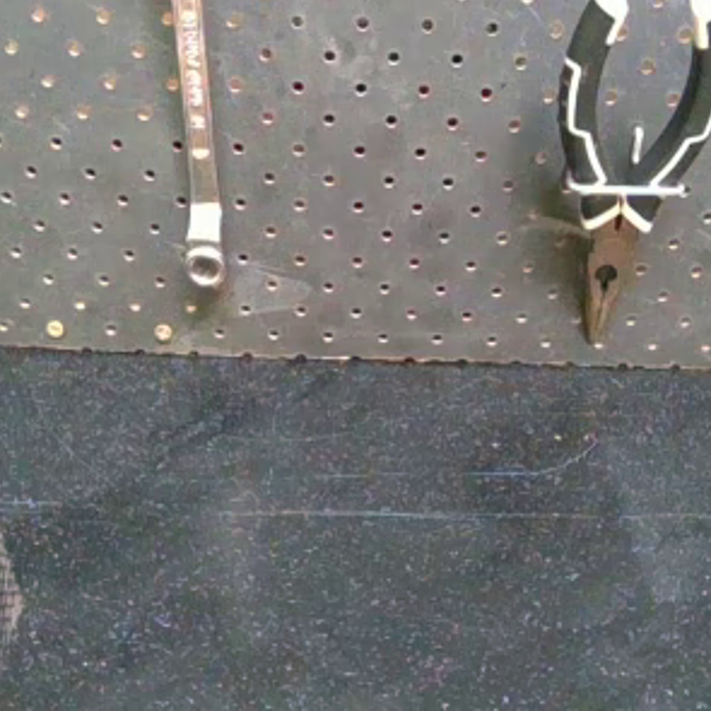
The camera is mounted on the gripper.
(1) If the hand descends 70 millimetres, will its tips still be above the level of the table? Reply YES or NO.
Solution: YES
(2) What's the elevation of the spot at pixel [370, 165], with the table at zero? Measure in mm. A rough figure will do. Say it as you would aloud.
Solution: ninety-seven millimetres
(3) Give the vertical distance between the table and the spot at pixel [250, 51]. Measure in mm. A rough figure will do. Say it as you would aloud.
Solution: one hundred forty-four millimetres
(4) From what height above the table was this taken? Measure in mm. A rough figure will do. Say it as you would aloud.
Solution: two hundred twenty-nine millimetres
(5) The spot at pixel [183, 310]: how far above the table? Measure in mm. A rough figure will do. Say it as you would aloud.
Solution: twenty-four millimetres
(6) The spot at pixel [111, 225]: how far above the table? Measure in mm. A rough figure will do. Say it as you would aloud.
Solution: sixty-six millimetres
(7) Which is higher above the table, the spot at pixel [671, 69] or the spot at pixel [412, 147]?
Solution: the spot at pixel [671, 69]
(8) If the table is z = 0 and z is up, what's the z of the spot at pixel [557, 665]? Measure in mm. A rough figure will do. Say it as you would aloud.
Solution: zero millimetres
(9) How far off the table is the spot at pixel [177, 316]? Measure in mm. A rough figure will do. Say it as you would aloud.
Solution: twenty-one millimetres
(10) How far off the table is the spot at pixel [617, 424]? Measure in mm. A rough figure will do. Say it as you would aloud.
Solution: zero millimetres
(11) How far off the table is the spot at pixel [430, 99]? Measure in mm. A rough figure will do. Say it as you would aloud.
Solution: one hundred twenty-six millimetres
